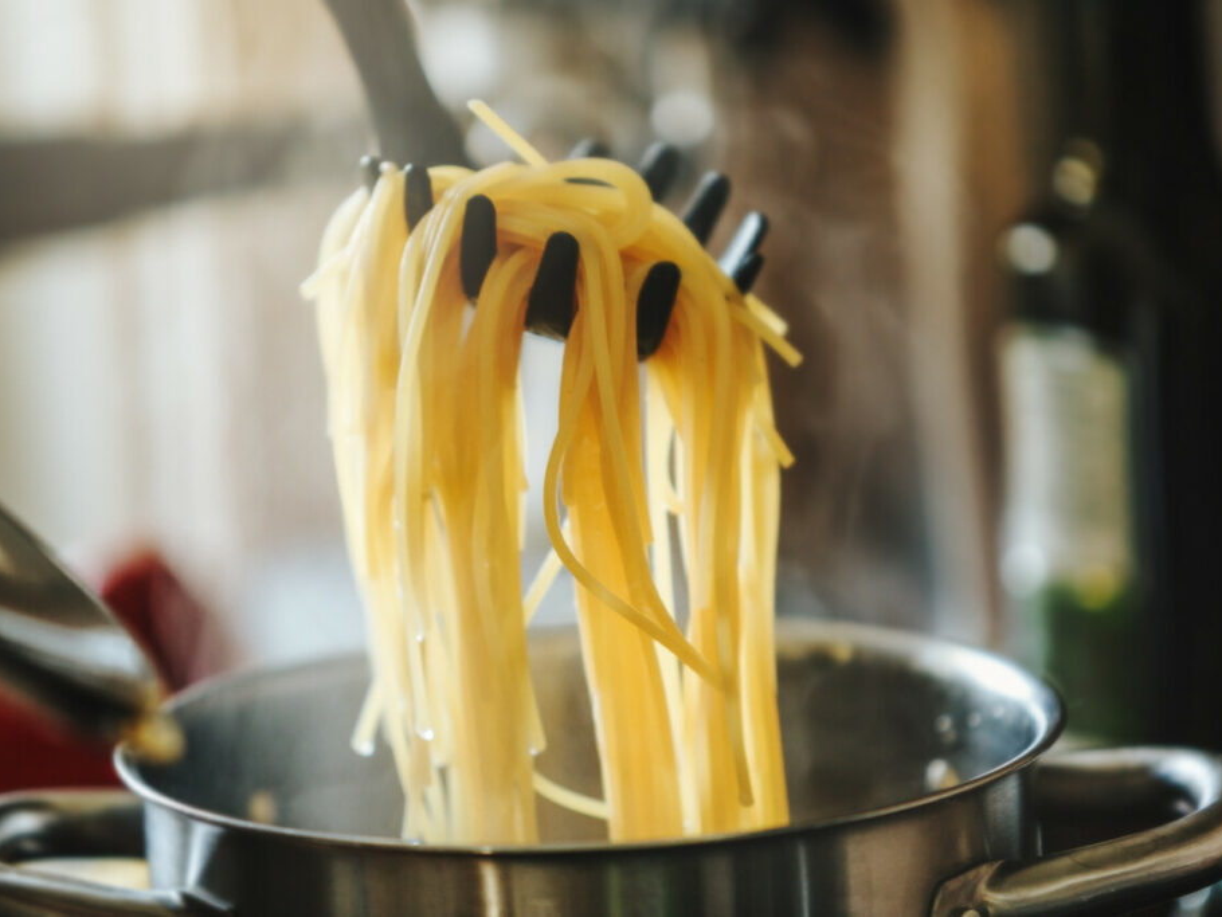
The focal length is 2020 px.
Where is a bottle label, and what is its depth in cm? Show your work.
Pixel: (1065, 465)
Opposite edges: (1057, 330), (1081, 603)
Apparent span = sqrt((1081 - 1057)^2 + (603 - 330)^2) = 274 px
True span ≈ 9.5 cm
Distance from the camera = focal length * true span / apparent span = 2020 * 9.5 / 274 = 70.0 cm
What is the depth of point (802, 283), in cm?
90.8
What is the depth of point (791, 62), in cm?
90.6
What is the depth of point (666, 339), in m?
0.47
